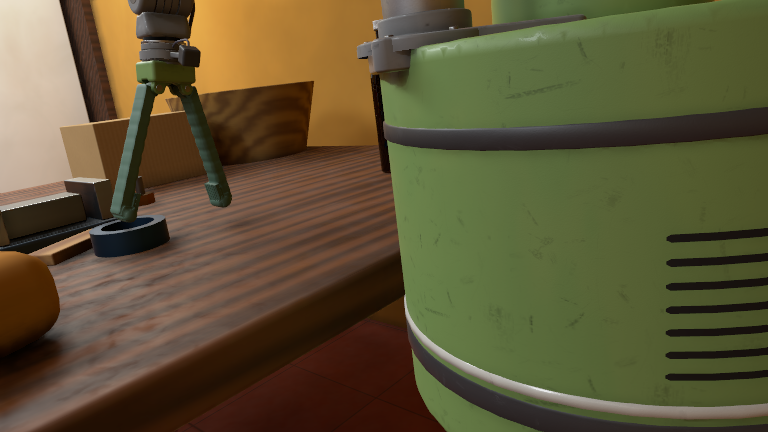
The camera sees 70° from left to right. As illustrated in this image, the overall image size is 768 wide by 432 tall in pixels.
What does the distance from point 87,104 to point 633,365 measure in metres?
3.961

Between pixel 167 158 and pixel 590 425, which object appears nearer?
pixel 590 425

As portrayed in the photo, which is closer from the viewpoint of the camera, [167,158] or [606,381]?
[606,381]

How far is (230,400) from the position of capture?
6.138 feet

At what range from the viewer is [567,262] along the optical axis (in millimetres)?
275

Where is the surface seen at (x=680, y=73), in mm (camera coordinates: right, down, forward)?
(127, -61, 234)

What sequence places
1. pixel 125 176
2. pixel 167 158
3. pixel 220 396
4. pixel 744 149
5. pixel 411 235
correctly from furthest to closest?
pixel 167 158 → pixel 125 176 → pixel 220 396 → pixel 411 235 → pixel 744 149

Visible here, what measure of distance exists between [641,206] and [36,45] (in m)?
3.847

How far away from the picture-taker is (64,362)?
472mm

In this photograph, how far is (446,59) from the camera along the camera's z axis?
0.950ft

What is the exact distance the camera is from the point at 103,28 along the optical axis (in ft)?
10.720

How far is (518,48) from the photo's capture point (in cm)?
25.9

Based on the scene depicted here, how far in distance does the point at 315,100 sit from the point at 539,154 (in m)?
2.048

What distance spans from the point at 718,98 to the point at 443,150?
13.4 cm

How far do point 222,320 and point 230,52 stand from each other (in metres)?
2.246

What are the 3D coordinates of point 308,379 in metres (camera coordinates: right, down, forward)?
(-0.269, 0.583, 1.944)

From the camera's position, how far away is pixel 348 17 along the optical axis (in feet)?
6.577

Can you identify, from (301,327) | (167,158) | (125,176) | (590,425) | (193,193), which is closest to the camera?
(590,425)

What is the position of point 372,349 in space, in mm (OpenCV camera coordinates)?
(-44, 515, 2102)

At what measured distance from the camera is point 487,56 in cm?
27.1

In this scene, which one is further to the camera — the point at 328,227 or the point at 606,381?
the point at 328,227

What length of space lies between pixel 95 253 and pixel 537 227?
0.735 metres

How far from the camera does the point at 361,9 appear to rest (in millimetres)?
1955
